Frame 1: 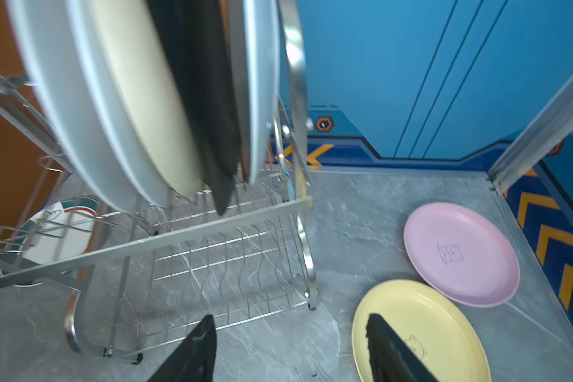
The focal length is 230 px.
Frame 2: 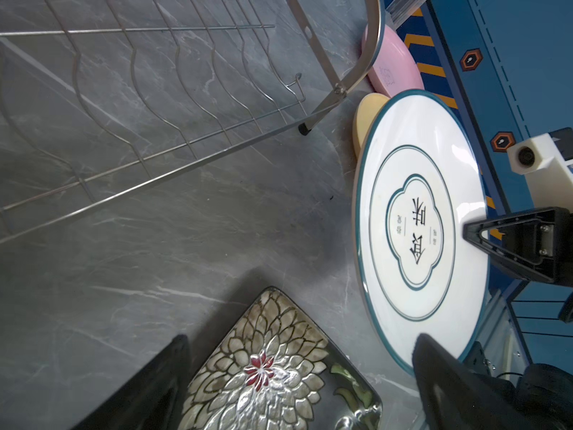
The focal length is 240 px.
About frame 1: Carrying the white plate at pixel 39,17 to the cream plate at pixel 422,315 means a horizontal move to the right in the frame.
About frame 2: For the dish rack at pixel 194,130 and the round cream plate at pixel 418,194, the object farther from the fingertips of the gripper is the dish rack.
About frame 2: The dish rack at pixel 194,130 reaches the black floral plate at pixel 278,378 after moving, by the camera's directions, 0.084 m right, 0.221 m down and 0.013 m back.
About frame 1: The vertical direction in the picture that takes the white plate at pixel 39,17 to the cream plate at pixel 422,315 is down.
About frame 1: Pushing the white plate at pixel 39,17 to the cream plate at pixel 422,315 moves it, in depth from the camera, farther
